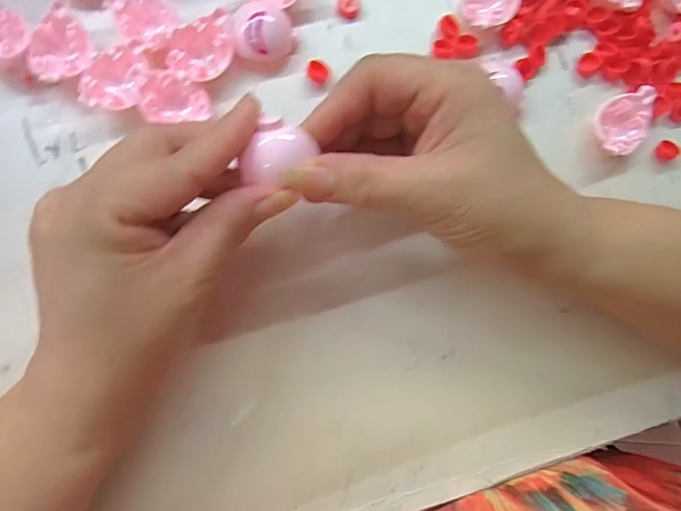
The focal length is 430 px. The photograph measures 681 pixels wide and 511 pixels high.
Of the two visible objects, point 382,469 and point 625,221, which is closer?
point 625,221

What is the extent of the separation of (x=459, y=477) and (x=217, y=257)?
6.73 inches

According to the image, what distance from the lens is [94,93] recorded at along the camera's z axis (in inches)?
8.19

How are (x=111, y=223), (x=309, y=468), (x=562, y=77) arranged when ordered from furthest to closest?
(x=562, y=77) > (x=309, y=468) > (x=111, y=223)

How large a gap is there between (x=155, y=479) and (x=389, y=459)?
115 mm

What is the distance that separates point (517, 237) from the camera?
6.39 inches

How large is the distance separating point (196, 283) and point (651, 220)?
0.180 metres

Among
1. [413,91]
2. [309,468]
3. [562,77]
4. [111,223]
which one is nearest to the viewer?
[111,223]

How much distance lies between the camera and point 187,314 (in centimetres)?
15.7

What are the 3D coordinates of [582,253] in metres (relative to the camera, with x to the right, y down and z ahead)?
(0.094, -0.001, 0.168)

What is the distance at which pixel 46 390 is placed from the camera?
0.150 metres

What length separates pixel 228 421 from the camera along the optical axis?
0.217 meters

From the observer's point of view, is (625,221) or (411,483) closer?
(625,221)

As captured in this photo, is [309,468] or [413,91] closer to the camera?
[413,91]

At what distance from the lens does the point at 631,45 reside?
24.6 cm

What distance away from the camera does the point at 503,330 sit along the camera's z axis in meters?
0.220

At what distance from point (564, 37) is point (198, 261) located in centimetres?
24.0

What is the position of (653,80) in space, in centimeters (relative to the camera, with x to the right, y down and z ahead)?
(18.1, -10.1, 24.8)

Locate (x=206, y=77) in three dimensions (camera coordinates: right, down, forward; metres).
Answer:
(-0.069, -0.091, 0.220)

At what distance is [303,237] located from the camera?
225mm

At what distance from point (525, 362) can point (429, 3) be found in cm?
20.1

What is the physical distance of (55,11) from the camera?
0.209 metres

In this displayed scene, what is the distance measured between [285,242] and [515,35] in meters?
0.171
